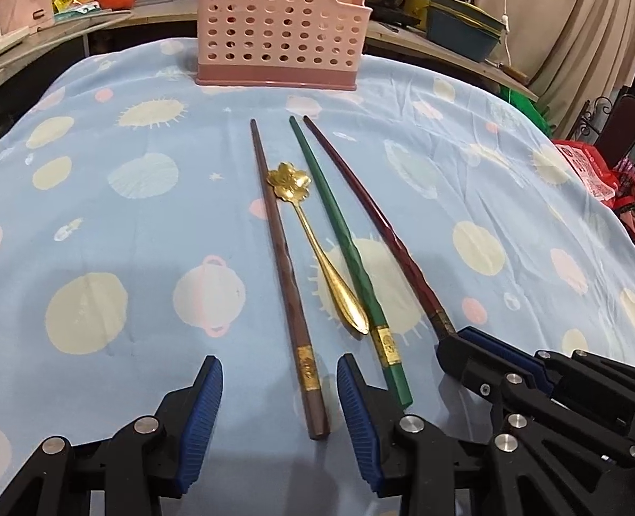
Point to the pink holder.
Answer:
[278, 33]

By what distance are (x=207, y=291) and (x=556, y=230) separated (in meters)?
0.305

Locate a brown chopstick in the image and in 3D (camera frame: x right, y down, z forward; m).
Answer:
[283,272], at (-0.017, 0.007, 0.165)

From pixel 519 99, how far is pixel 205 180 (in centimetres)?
105.6

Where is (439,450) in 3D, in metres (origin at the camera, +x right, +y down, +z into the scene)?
(0.031, 0.046, 0.066)

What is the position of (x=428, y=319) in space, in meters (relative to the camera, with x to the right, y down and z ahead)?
(0.059, 0.032, 0.165)

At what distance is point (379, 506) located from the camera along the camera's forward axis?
0.102 metres

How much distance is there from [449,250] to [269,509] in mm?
178

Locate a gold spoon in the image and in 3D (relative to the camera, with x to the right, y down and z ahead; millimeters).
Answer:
[320, 251], at (2, -4, 179)

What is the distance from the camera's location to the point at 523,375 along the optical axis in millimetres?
111

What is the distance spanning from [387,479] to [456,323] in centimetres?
12.1

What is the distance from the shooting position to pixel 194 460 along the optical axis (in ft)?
0.231

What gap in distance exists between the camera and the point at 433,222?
0.710ft

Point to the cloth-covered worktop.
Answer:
(76,187)

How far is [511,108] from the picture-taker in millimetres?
409

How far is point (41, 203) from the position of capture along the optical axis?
15.9 cm

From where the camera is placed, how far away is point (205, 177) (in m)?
0.201

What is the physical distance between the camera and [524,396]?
96 millimetres

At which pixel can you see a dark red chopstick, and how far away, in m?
(397, 248), 0.191 m

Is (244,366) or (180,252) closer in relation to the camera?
(244,366)

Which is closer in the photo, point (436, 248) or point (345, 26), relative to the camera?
point (436, 248)

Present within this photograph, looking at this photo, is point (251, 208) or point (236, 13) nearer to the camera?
point (251, 208)

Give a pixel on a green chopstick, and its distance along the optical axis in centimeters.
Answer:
(347, 256), 17.9 centimeters
